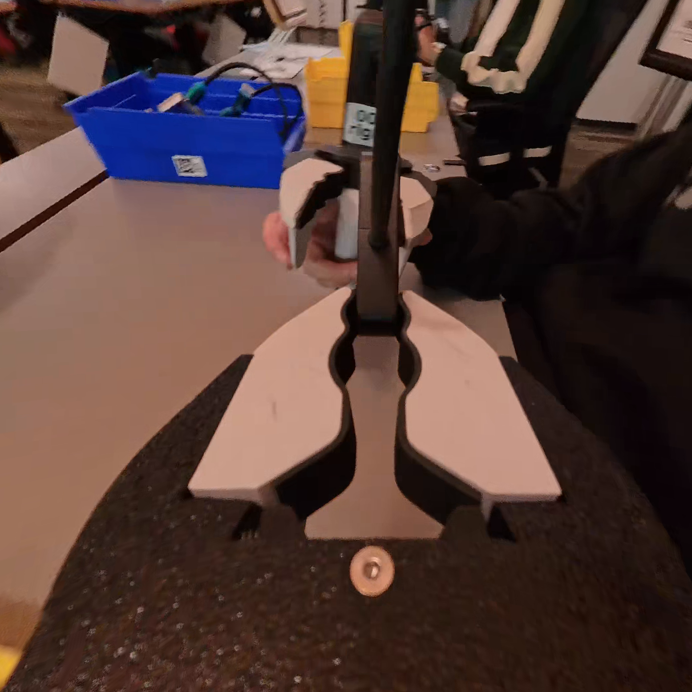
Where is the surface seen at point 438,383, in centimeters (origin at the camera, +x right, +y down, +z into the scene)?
(2.3, 0.8, 8.4)

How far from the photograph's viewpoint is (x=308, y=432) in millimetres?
75

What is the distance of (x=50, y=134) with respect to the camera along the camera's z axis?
2.594 meters

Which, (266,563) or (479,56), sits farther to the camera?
(479,56)

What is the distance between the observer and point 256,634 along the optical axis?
47mm

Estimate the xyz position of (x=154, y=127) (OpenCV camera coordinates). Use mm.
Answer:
(-260, -305, 502)

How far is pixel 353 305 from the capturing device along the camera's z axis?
119 mm

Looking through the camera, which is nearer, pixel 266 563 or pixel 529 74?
pixel 266 563

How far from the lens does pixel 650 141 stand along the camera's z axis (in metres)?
0.328

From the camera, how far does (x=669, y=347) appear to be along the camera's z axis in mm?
247

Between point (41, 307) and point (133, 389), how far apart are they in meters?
0.162

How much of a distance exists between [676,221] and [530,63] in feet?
2.761

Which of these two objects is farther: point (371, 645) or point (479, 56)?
point (479, 56)

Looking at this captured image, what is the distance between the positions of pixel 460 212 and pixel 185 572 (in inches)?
14.37

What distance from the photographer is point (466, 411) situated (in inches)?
3.04

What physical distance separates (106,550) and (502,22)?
4.313 ft

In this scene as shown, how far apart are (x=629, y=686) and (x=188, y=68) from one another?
4.646m

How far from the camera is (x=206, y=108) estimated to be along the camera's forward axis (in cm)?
64.8

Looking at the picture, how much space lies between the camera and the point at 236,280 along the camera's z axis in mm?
415

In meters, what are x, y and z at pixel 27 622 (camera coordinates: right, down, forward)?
(-0.168, 0.146, 0.218)
